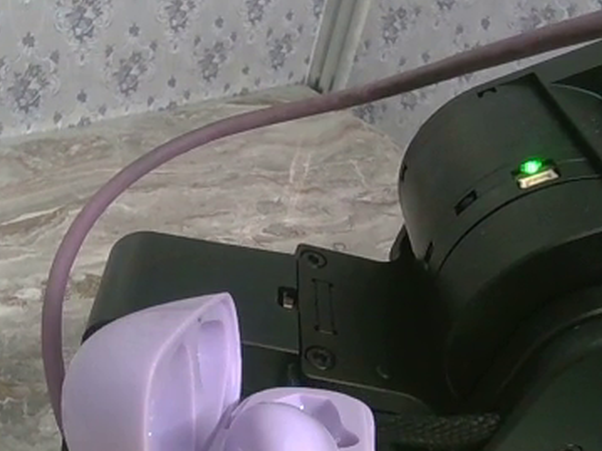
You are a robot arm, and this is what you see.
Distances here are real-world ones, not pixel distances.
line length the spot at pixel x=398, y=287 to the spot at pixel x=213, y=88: 67.4 centimetres
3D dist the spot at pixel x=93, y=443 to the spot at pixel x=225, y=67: 78.2 centimetres
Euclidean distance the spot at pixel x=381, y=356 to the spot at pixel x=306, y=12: 77.3 centimetres
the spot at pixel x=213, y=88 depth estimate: 81.6 centimetres
